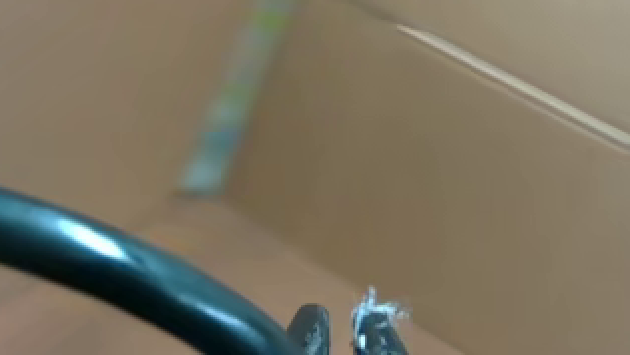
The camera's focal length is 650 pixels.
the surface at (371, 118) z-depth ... 105.3 cm
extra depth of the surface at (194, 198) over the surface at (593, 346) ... 17.7 cm
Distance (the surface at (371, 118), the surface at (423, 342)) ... 38.2 cm
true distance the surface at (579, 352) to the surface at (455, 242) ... 25.7 cm
